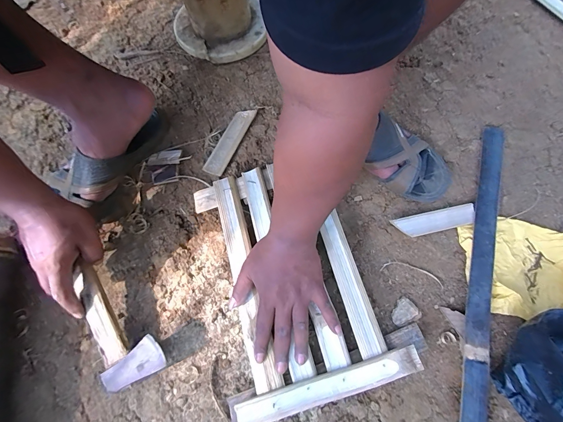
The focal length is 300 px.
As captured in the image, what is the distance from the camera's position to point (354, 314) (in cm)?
40.4

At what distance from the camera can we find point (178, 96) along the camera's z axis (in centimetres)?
60.0

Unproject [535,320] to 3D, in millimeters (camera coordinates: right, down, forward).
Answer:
(311, 134, 340)

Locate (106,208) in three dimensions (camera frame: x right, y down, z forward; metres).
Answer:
(-0.292, -0.004, 0.523)

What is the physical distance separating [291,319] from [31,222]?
349mm

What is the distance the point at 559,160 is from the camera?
0.473m

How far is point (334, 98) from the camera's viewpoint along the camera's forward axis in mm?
200

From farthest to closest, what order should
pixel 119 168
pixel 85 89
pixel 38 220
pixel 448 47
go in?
pixel 448 47
pixel 119 168
pixel 85 89
pixel 38 220

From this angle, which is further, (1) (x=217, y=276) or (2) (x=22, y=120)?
(2) (x=22, y=120)

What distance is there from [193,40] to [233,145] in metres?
0.245

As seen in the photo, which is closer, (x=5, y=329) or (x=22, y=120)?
(x=5, y=329)

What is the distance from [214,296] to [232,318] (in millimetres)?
44

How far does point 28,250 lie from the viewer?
0.398 metres

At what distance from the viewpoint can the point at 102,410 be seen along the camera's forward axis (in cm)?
42.2

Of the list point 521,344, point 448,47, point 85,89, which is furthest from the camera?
point 448,47

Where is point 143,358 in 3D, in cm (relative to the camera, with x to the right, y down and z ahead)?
(-18.0, 19.3, 40.6)

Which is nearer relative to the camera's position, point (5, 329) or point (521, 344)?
point (521, 344)

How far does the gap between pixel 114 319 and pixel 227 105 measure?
409 millimetres

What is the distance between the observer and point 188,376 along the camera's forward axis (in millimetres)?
424

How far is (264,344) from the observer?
39.4 centimetres

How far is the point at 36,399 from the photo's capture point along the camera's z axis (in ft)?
1.433

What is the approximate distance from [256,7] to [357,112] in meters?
0.551

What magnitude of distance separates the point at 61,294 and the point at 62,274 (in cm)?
2.6
